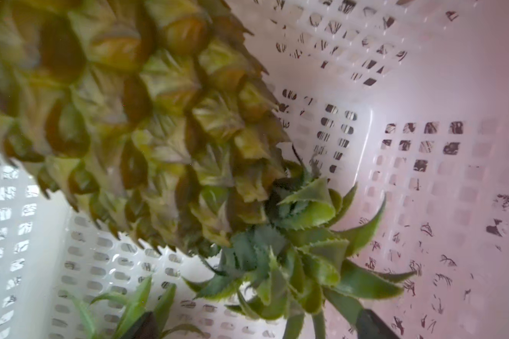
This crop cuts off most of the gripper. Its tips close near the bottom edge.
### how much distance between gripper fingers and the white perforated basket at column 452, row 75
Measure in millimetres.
About 145 mm

